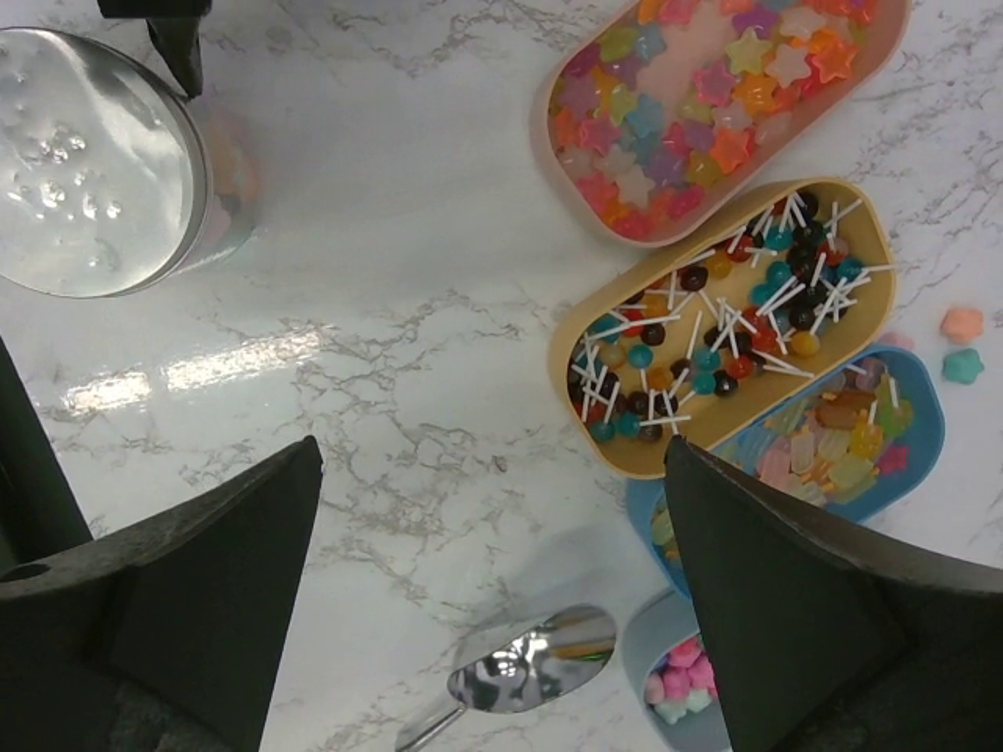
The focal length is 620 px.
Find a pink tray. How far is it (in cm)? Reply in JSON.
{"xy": [886, 30], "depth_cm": 29.7}
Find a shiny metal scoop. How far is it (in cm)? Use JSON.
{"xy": [561, 650], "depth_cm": 33.7}
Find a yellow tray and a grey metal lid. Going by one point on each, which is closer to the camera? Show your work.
Yellow tray: at (718, 415), depth ~ 35.0 cm
Grey metal lid: at (102, 163), depth ~ 19.7 cm
Compare the depths: 19.7 < 35.0
Closer to the camera: grey metal lid
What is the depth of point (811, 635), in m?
0.082
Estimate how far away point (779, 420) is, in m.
0.373
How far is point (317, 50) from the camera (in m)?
0.290
